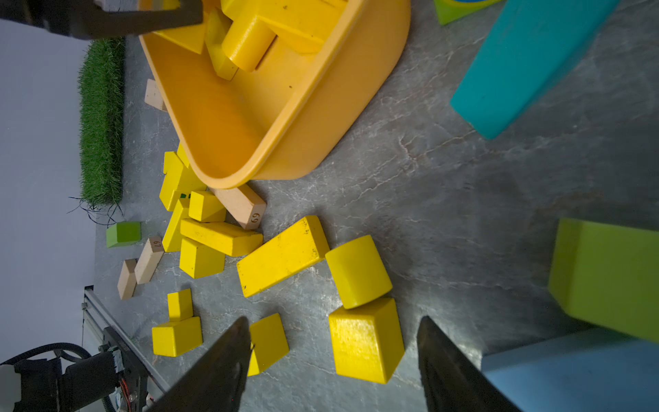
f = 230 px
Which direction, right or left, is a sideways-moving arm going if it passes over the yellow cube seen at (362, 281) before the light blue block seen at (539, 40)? Right.
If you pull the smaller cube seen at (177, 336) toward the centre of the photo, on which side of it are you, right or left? Right.
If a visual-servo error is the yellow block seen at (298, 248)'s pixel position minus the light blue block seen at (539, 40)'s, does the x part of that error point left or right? Left.
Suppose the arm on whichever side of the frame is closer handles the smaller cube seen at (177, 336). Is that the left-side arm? Yes.
